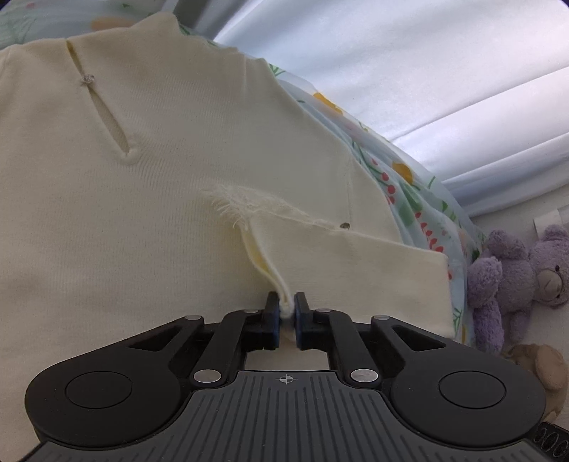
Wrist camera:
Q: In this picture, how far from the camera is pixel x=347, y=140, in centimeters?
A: Measured from the camera, pixel x=347, y=140 is 28.9 cm away.
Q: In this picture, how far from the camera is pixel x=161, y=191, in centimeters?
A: Measured from the camera, pixel x=161, y=191 is 13.7 cm away.
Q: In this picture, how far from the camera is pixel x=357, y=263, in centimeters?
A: Measured from the camera, pixel x=357, y=263 is 19.1 cm away.
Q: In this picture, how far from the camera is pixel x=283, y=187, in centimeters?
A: Measured from the camera, pixel x=283, y=187 is 19.5 cm away.
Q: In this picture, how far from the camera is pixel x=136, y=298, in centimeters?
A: Measured from the camera, pixel x=136, y=298 is 11.3 cm away.
